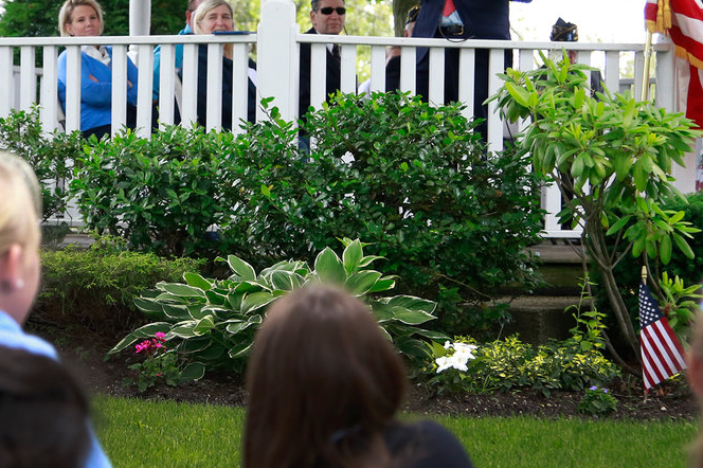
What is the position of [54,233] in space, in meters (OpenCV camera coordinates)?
(-1.83, 0.00, 8.96)

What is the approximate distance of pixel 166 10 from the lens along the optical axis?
59.6 feet

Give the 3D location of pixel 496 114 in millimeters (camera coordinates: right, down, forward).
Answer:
(853, -705, 8781)

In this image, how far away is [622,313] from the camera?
790cm

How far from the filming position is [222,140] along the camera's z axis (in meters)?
8.35

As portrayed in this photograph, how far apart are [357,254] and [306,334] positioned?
4935 mm

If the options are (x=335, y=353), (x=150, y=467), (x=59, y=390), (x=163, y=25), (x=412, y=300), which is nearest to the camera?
(x=59, y=390)

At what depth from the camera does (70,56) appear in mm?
9666

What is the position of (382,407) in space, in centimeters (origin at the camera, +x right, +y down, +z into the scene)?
(5, 29, 243)

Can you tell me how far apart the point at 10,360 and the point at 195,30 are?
836 cm

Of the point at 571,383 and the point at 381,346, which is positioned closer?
the point at 381,346

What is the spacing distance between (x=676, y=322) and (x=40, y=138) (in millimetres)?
4157

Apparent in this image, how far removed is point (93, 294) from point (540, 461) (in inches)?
113

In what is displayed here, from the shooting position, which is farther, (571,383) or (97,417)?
(571,383)

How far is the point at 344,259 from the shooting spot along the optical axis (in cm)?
736

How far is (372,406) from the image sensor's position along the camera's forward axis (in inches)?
94.8

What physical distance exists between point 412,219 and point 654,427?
186cm

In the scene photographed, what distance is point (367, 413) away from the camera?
7.91 feet

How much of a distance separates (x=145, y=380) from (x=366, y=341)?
16.9 feet

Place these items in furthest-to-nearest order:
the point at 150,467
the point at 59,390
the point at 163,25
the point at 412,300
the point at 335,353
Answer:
the point at 163,25
the point at 412,300
the point at 150,467
the point at 335,353
the point at 59,390

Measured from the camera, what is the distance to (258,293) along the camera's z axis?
733cm

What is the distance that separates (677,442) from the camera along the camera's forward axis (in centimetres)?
639
